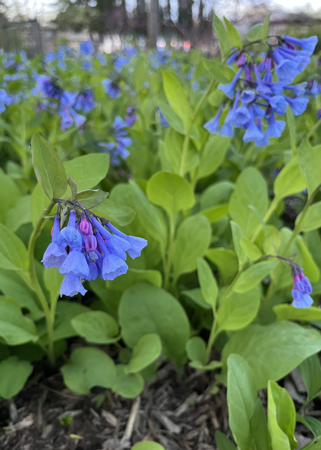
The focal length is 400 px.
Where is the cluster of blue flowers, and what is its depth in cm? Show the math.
Pixel: (264, 91)
Opposite edges: (228, 137), (312, 36)
Size in the image = sqrt((312 - 228)^2 + (137 - 36)^2) = 131 px
True size: about 13.4 cm
Distance from the camera = focal length * true size / size in the image = 400 * 13.4 / 131 = 40.9 cm
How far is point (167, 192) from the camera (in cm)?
45.7
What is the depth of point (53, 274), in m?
0.42
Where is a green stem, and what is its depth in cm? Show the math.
Pixel: (36, 281)
Opposite edges: (51, 202), (51, 363)
Size in the image = 363 - 202 = 161 px
True size: about 15.5 cm
Distance from the camera = focal length * true size / size in the image = 400 * 15.5 / 161 = 38.5 cm
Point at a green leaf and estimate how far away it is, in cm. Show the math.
Pixel: (153, 317)
Opposite edges: (122, 297), (186, 339)
Size in the image = sqrt((186 - 122)^2 + (339 - 297)^2) = 77 px
True size: about 8.7 cm
Distance from the camera = focal length * true size / size in the image = 400 * 8.7 / 77 = 45.2 cm
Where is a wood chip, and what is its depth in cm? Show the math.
Pixel: (167, 422)
Opposite edges: (153, 410), (179, 433)
Size in the image = sqrt((179 - 153)^2 + (433 - 410)^2) = 35 px
True size: about 3.8 cm
Distance from the camera = focal length * true size / size in the image = 400 * 3.8 / 35 = 43.4 cm
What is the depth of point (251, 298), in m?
0.42
